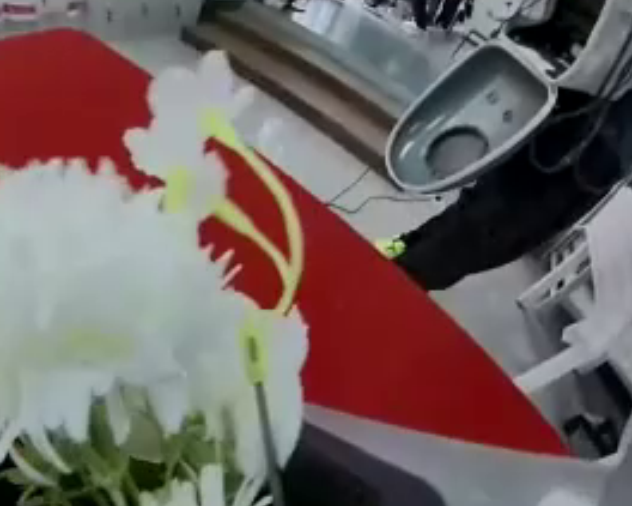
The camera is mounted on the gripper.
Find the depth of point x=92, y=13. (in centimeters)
161.5
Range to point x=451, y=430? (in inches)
7.4
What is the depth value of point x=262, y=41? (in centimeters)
232.4
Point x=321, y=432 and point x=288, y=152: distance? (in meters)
1.873
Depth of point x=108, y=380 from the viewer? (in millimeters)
67
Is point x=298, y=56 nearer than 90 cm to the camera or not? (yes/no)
no
